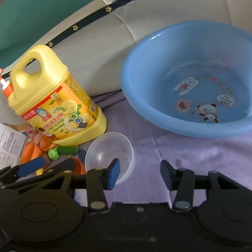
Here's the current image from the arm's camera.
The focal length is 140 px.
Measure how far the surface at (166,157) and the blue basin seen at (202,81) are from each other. It's about 7.0 in.
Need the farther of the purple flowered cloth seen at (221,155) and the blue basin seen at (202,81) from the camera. The blue basin is deeper.
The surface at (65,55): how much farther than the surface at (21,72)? Something like 4.5 in.
